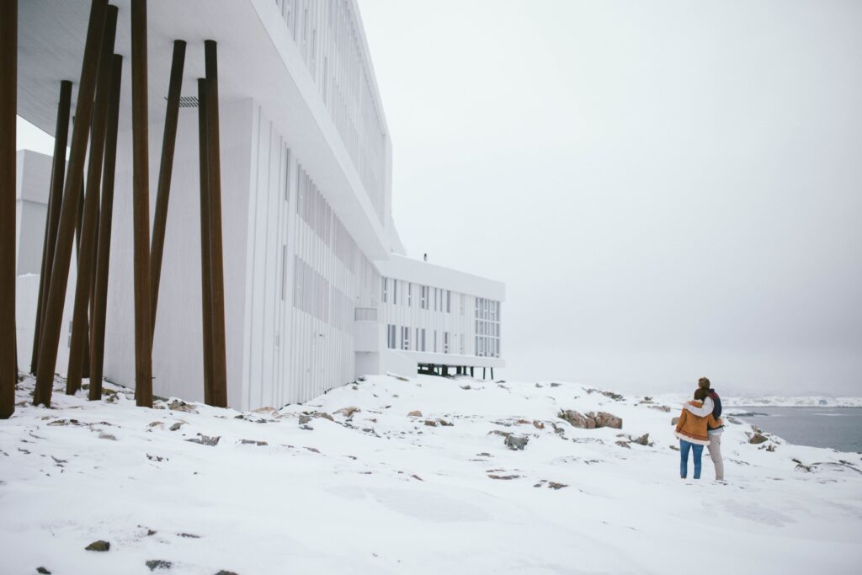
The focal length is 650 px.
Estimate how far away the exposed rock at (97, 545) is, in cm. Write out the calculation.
Endpoints: (85, 546), (110, 546)
Physical span ≈ 14.6 cm
Span in the image = 110 - 85 = 25 px
Distance = focal length · physical span / span in the image = 650 · 14.6 / 25 = 379.6 cm
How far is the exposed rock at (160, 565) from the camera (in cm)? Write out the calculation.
Endpoints: (146, 566), (172, 562)
Physical span ≈ 15.0 cm
Span in the image = √((172 - 146)² + (566 - 562)²) = 26 px
Distance = focal length · physical span / span in the image = 650 · 15.0 / 26 = 375.0 cm
